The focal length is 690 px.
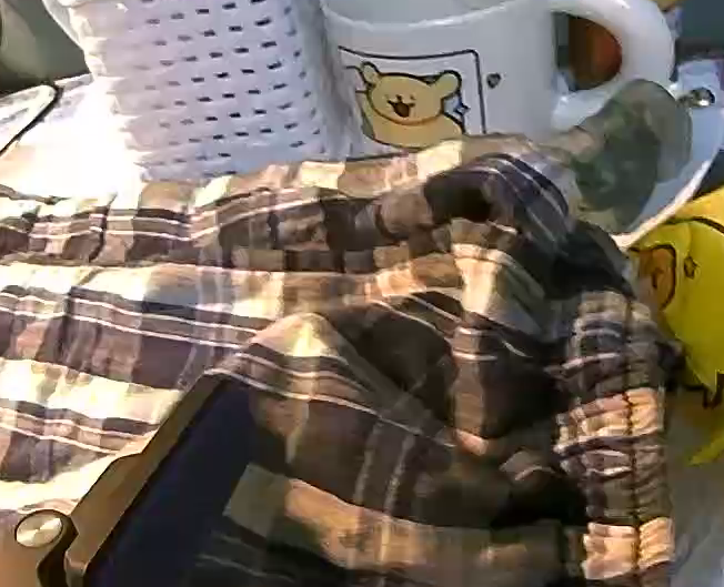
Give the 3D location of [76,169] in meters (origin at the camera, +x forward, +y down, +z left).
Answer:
(0.325, -0.057, 0.149)

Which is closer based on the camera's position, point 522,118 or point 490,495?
point 490,495

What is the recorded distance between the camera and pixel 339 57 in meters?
0.258

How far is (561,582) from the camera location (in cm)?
11.9

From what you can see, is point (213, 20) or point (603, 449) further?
point (213, 20)

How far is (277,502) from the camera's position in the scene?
0.451 feet

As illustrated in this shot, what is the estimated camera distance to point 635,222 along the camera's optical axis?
0.230 metres

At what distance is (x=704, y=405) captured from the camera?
16.9cm

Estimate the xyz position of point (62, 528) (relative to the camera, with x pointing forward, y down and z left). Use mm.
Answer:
(78, 31, 40)

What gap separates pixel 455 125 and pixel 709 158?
0.324 ft

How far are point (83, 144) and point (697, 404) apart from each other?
311mm

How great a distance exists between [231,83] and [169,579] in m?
0.205

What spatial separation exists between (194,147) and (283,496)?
18.0cm

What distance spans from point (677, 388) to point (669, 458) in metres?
0.021

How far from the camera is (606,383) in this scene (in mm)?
127

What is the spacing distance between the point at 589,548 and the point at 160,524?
76 mm

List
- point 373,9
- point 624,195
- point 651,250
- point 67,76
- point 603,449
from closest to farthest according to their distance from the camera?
point 603,449 → point 651,250 → point 624,195 → point 373,9 → point 67,76

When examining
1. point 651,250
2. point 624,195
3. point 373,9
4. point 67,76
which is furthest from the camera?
point 67,76

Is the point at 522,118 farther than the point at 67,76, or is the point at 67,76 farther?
the point at 67,76

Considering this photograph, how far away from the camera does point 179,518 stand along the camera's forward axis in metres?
0.093

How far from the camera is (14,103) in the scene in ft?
1.245

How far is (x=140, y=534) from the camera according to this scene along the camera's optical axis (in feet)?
0.270

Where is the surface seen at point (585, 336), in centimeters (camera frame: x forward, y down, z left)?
(13.3, 0.9, -4.5)
